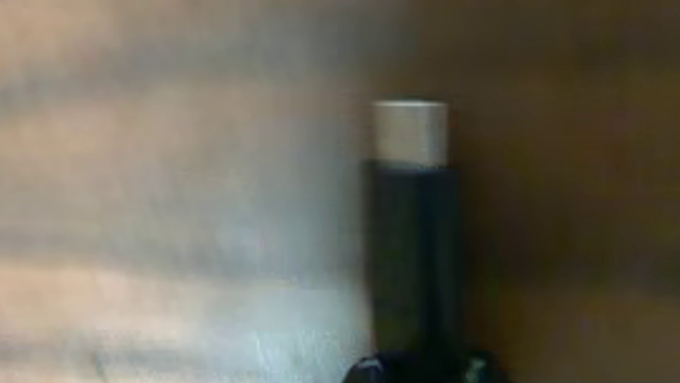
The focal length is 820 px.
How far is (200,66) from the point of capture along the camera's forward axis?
0.100 metres

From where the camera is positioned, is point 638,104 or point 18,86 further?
point 18,86

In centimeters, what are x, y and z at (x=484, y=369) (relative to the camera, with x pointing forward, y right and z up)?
(9.4, 1.7, -2.0)

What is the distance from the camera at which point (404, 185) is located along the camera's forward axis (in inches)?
3.71

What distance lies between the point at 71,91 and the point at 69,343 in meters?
0.034

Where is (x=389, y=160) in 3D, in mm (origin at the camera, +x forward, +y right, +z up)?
(95, 6, 4)

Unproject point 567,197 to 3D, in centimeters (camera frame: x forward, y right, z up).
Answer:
(9.0, 2.6, -0.1)

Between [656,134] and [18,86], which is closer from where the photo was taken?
[656,134]

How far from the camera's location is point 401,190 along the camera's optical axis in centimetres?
9.4

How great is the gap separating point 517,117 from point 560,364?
0.029 meters

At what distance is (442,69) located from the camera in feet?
0.299

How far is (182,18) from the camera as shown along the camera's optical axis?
3.92 inches

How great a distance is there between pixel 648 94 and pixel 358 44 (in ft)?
0.107

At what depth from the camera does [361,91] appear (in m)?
0.094

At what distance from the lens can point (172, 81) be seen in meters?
0.102

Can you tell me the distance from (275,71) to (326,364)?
37 millimetres

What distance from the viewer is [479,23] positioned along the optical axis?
8.9 cm

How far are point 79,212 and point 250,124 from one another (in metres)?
0.028

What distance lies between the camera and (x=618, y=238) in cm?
8.9
